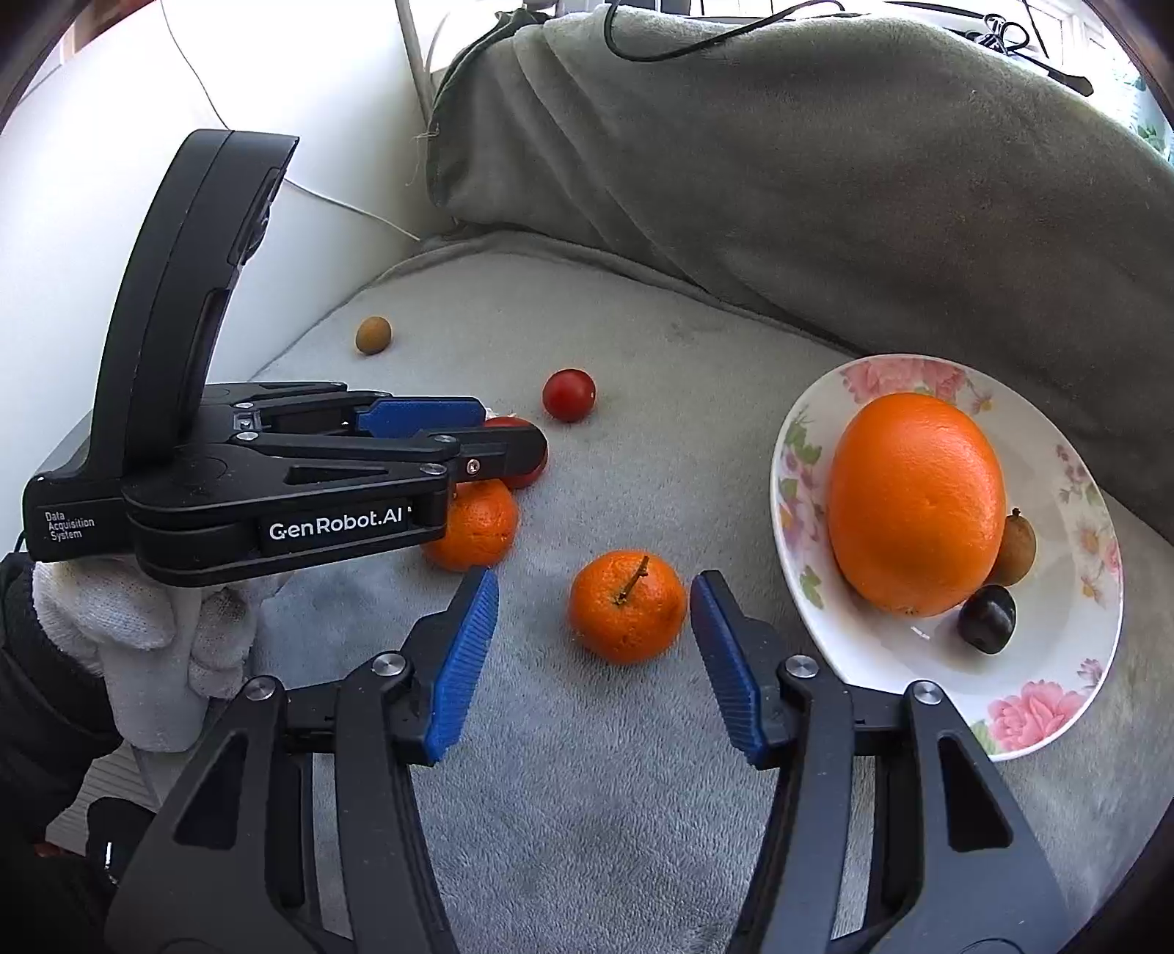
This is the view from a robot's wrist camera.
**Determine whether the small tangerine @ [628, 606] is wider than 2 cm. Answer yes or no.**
Yes

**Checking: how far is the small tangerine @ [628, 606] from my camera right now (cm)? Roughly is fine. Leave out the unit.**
13

